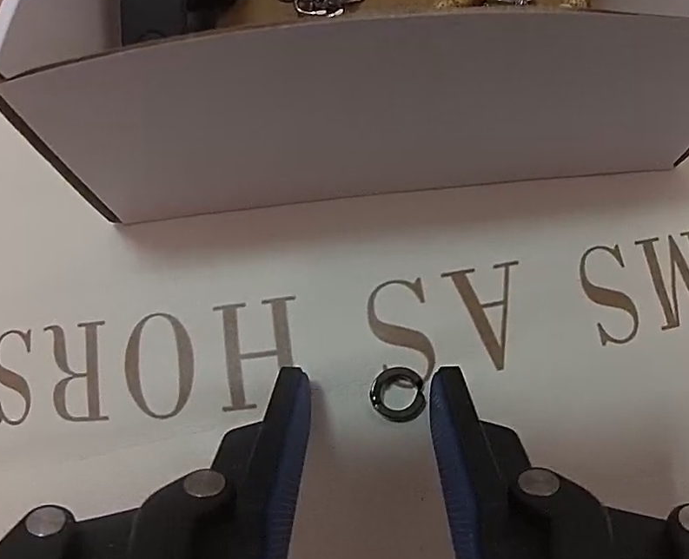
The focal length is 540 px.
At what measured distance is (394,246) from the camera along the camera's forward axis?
0.478 ft

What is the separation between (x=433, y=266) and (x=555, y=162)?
4.6 centimetres

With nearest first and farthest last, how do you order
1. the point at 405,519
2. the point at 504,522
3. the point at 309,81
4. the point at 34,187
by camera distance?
the point at 504,522 < the point at 309,81 < the point at 405,519 < the point at 34,187

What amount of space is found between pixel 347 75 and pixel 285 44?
0.015 meters

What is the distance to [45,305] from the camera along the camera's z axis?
14.5cm

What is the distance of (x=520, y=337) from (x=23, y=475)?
14.8 cm

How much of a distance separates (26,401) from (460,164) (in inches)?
5.61

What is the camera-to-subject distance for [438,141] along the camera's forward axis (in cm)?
12.3

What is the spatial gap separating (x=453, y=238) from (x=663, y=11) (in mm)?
103

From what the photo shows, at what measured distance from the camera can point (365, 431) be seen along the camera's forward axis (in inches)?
5.18

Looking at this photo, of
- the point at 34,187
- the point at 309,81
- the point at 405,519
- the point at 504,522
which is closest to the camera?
the point at 504,522

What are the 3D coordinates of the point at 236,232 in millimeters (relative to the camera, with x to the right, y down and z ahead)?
(-31, -13, 149)

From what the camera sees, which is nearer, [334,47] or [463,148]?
[334,47]

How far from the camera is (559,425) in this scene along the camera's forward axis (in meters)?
0.129

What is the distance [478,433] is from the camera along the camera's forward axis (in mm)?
91

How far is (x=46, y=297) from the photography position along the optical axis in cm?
14.6

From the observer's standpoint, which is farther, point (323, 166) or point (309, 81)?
point (323, 166)

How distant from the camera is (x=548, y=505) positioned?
7.0 cm

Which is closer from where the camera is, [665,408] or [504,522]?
[504,522]

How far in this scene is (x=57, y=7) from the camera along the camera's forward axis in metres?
0.104

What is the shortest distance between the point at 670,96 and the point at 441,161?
63mm

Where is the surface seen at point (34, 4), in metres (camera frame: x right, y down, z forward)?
(-0.071, -0.060, 0.094)

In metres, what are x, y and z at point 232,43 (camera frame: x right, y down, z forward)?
(-0.020, -0.040, 0.085)
